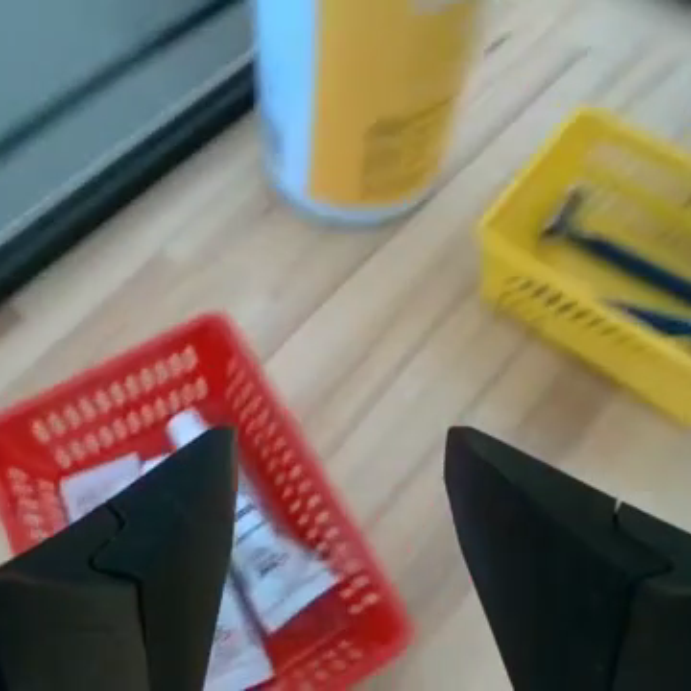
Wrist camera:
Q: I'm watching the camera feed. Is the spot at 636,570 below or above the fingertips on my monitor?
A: Below.
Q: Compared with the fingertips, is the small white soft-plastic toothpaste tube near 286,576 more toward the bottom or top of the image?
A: Bottom.
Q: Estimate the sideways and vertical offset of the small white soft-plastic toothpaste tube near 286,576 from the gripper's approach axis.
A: Left: 1.1 centimetres; down: 11.8 centimetres.
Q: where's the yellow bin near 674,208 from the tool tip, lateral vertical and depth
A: Right: 19.4 centimetres; up: 1.5 centimetres; forward: 23.9 centimetres.
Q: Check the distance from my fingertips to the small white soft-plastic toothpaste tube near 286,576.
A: 16.3 centimetres.
